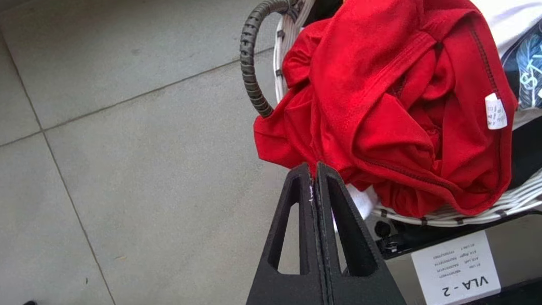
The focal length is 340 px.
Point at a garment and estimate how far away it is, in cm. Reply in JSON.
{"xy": [390, 101], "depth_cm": 25.9}
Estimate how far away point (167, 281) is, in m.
0.74
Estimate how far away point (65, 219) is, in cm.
72.0
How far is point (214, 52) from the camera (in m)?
0.66
